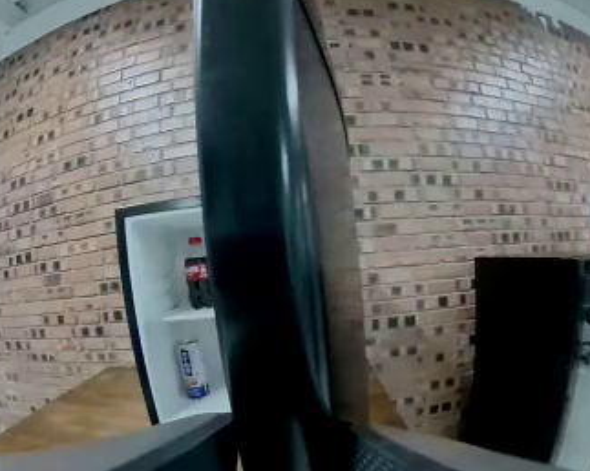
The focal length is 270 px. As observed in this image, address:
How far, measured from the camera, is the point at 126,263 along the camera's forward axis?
0.47 m

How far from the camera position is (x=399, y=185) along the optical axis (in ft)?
3.45

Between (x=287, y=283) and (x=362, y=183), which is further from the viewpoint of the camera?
(x=362, y=183)

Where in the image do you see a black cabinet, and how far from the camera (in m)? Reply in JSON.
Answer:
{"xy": [543, 360], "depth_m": 0.545}

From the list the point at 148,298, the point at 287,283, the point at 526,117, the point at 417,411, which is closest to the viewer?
the point at 287,283

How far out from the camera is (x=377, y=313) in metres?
1.02

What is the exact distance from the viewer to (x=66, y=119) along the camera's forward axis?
1060 mm

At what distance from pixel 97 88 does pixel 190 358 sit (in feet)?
4.20

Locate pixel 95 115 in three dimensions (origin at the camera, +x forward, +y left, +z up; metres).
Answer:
(1.059, 0.871, 0.560)

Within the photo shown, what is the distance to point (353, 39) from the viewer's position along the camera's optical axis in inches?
42.85

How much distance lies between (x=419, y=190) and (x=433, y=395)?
871 mm

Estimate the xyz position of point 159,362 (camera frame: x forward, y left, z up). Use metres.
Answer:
(0.500, 0.284, -0.255)

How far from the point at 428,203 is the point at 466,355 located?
26.48 inches

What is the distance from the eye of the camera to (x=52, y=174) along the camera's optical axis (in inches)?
41.06

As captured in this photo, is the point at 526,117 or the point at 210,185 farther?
the point at 526,117

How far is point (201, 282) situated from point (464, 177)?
1.08 meters

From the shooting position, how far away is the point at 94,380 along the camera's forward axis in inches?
30.60

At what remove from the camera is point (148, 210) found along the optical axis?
48.8 centimetres
